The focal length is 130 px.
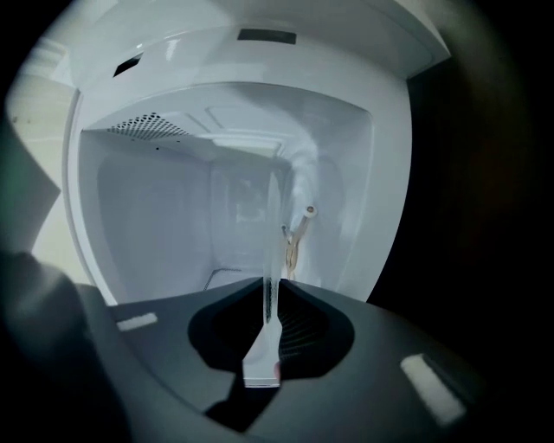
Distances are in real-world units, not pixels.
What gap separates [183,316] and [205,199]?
266 mm

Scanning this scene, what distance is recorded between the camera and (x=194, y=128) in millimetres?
78

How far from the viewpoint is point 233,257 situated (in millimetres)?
325

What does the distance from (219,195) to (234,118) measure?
0.239 metres

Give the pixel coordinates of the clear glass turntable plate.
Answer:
(273, 234)

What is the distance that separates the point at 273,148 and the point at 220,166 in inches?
7.29

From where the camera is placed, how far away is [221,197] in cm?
28.3

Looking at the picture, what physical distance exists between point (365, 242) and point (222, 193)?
0.287 metres

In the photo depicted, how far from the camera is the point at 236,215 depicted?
11.73 inches

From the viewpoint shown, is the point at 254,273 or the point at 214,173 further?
the point at 254,273

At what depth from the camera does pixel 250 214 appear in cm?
29.9

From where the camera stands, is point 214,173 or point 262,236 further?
point 262,236

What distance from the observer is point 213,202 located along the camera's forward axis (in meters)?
0.285

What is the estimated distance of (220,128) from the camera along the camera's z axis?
0.082 meters

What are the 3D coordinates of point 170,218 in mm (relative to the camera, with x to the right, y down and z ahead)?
(-162, 1, 166)

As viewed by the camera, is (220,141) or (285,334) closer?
(285,334)

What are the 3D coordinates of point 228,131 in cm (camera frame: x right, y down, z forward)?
(-3.7, -6.7, 8.7)

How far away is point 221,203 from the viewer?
0.287m
